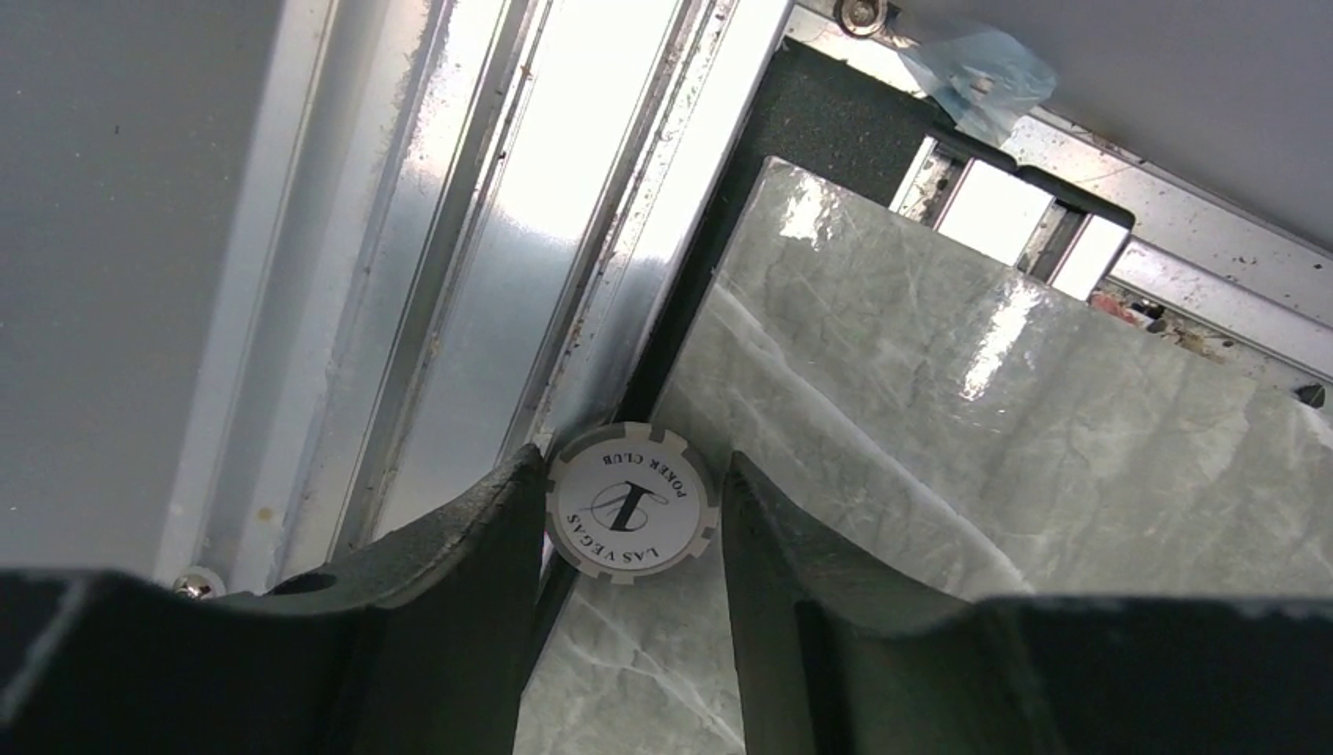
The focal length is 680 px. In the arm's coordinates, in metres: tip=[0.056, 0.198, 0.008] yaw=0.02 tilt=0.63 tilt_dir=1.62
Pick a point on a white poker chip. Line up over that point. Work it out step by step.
White poker chip: pixel (631, 496)
Spot straight below the gripper: (636, 461)
Error right in the image ≈ -0.001 m
Error up in the image ≈ -0.008 m
Image right, in the arm's axes = (cos(yaw), sin(yaw)) = (cos(0.02), sin(0.02)) = (1.000, 0.020)
Image up, in the arm's axes = (-sin(yaw), cos(yaw)) = (-0.020, 1.000)
Move = error right × image right + error up × image up = -0.001 × (1.000, 0.020) + (-0.008) × (-0.020, 1.000) = (-0.001, -0.008) m
New position = tip + move = (0.056, 0.198) + (-0.001, -0.008) = (0.055, 0.190) m
Distance to move = √((-0.001)² + (-0.008)²) = 0.008 m
Lined up already (within 0.02 m)? 0.008 < 0.02, so yes
